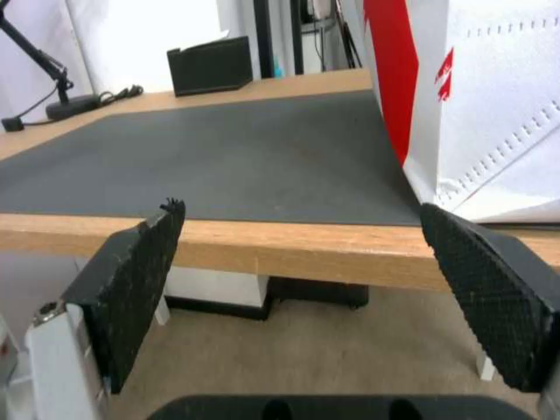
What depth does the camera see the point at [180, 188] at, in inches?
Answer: Close to 13.7 in.
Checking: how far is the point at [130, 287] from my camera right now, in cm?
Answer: The point at [130, 287] sits about 8.3 cm away.
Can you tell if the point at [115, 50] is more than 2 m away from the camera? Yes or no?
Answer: no
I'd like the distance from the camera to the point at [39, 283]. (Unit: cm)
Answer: 119.8 cm, roughly.
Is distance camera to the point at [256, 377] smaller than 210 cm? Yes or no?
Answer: yes
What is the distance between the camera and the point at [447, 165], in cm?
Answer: It's 20.9 cm away.
